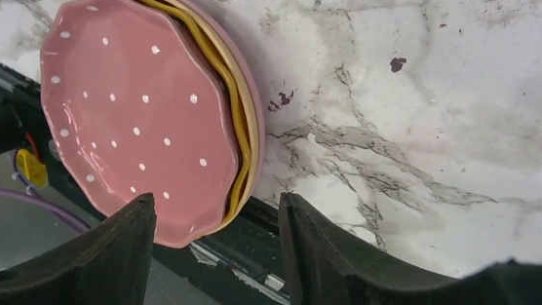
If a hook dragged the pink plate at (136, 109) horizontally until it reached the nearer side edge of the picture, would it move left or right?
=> left
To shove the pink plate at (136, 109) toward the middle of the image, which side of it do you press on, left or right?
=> left
